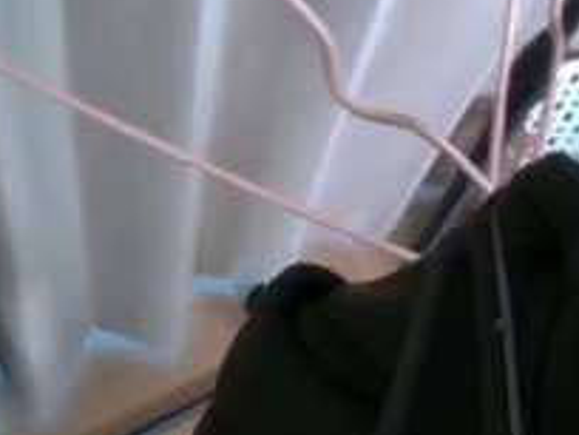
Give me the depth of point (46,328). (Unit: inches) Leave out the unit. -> 43.5
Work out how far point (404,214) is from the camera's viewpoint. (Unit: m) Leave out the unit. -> 1.480
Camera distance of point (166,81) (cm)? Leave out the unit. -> 82.4
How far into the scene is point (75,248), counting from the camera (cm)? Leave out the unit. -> 108.2
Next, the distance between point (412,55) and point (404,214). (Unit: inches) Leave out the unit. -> 15.9
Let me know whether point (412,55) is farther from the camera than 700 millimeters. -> Yes
